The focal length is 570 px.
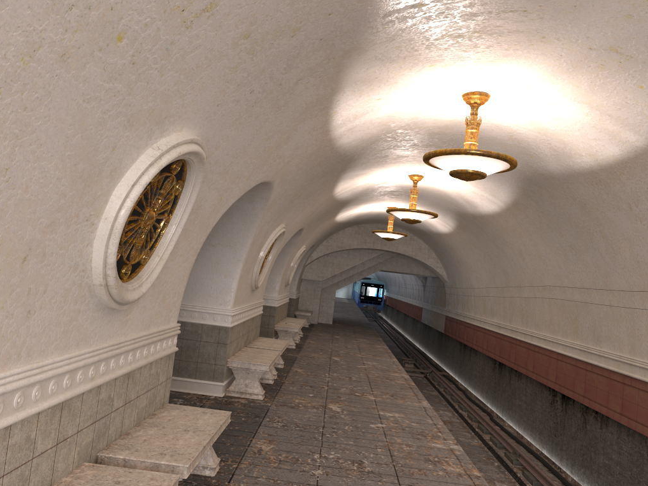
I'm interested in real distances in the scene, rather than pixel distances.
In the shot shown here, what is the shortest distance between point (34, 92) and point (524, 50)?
4.20 metres

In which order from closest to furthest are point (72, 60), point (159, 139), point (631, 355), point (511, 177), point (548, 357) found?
point (72, 60), point (159, 139), point (631, 355), point (511, 177), point (548, 357)

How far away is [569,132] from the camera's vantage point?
254 inches

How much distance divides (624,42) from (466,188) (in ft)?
21.5

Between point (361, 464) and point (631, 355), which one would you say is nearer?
point (361, 464)

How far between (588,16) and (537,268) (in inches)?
293

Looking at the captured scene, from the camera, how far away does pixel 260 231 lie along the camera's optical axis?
320 inches

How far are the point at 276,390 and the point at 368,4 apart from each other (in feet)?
21.0

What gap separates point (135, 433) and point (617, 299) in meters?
6.88

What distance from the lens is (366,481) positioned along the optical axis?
17.1ft

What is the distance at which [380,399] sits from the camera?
9.00m

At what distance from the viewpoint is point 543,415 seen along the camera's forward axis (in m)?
11.0

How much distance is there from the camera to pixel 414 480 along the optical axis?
5.40 metres

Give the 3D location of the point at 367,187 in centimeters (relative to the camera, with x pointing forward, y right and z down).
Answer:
(1211, 94, -119)

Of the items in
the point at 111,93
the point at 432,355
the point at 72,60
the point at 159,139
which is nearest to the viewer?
the point at 72,60

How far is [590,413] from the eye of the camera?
9.02 meters

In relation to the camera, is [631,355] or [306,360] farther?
[306,360]

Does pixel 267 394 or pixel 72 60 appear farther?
pixel 267 394

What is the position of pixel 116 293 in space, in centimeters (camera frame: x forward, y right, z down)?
(340, -125, 30)

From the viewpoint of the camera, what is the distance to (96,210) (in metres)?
2.99

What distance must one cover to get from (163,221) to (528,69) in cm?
367

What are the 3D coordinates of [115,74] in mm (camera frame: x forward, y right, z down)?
(2479, -915, -739)

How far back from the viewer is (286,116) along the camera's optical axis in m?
5.01
